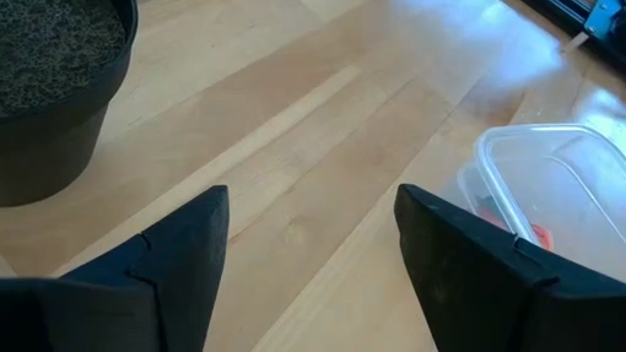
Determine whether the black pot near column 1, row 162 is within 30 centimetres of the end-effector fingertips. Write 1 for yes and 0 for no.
1
